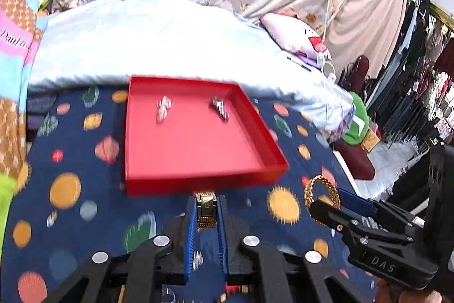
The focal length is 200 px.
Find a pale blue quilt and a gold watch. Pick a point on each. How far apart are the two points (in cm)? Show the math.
Pale blue quilt: pixel (157, 44), depth ≈ 51.4 cm
Gold watch: pixel (206, 210), depth ≈ 12.2 cm
Offset across the image ≈ 36.7 cm
Depth offset = 51.4 - 12.2 = 39.2 cm
Distance = √(offset across the image² + depth offset²) = √(36.7² + 39.2²) = 53.7 cm
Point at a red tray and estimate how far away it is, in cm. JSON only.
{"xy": [206, 181], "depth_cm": 26.1}
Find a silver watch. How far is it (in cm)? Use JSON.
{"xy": [219, 107], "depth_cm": 41.9}
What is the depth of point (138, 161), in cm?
29.3
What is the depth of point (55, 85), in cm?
32.9
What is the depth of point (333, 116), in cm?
66.1
